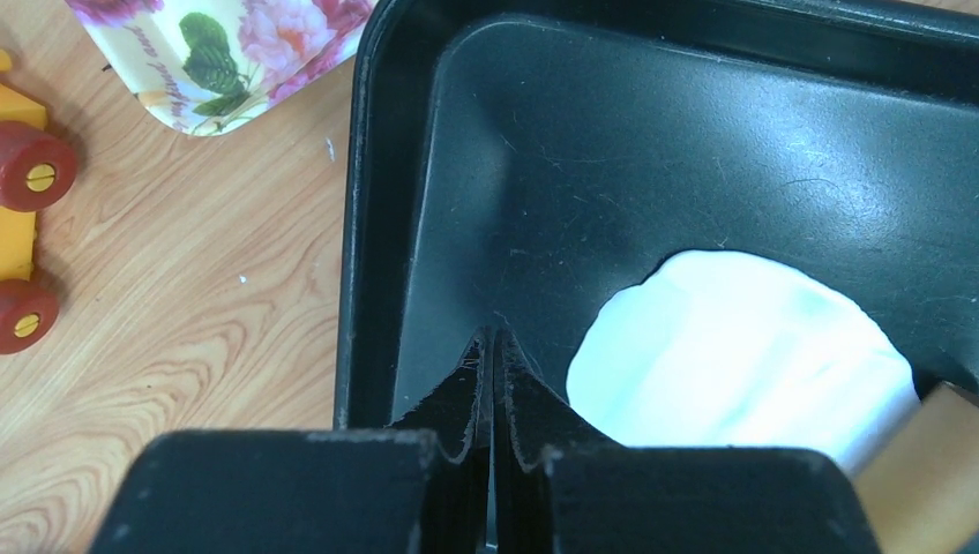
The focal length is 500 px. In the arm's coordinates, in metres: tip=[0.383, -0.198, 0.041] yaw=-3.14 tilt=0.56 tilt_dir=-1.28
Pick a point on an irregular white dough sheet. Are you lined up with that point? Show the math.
Irregular white dough sheet: at (732, 357)
Going straight down, the gripper lands at: (507, 306)
Error right in the image: about 0.077 m
Error up in the image: about -0.012 m
Image right, in the arm's axes = (cos(yaw), sin(yaw)) = (cos(-3.14), sin(-3.14)) = (-1.000, -0.002)
Image up, in the arm's axes = (-sin(yaw), cos(yaw)) = (0.002, -1.000)
Move = error right * image right + error up * image up = 0.077 * (-1.000, -0.002) + (-0.012) * (0.002, -1.000) = (-0.077, 0.012) m
New position = tip + move = (0.383, -0.198) + (-0.077, 0.012) = (0.306, -0.186) m
Distance to move = sqrt((-0.077)^2 + 0.012^2) = 0.078 m
Lined up (within 0.02 m)? 0.078 >= 0.02, so no
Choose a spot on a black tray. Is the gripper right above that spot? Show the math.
Black tray: at (592, 135)
Going straight down, the gripper lands at: (507, 306)
Error right in the image: about 0.025 m
Error up in the image: about 0.058 m
Image right, in the arm's axes = (cos(yaw), sin(yaw)) = (cos(-3.14), sin(-3.14)) = (-1.000, -0.002)
Image up, in the arm's axes = (-sin(yaw), cos(yaw)) = (0.002, -1.000)
Move = error right * image right + error up * image up = 0.025 * (-1.000, -0.002) + 0.058 * (0.002, -1.000) = (-0.025, -0.058) m
New position = tip + move = (0.383, -0.198) + (-0.025, -0.058) = (0.358, -0.256) m
Distance to move = sqrt((-0.025)^2 + (-0.058)^2) = 0.063 m
Lined up (within 0.02 m)? 0.063 >= 0.02, so no
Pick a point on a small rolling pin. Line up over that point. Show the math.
Small rolling pin: at (916, 485)
Going straight down, the gripper lands at: (507, 306)
Error right in the image: about 0.138 m
Error up in the image: about -0.047 m
Image right, in the arm's axes = (cos(yaw), sin(yaw)) = (cos(-3.14), sin(-3.14)) = (-1.000, -0.002)
Image up, in the arm's axes = (-sin(yaw), cos(yaw)) = (0.002, -1.000)
Move = error right * image right + error up * image up = 0.138 * (-1.000, -0.002) + (-0.047) * (0.002, -1.000) = (-0.138, 0.047) m
New position = tip + move = (0.383, -0.198) + (-0.138, 0.047) = (0.245, -0.151) m
Distance to move = sqrt((-0.138)^2 + 0.047^2) = 0.146 m
Already lined up (within 0.02 m)? 0.146 >= 0.02, so no
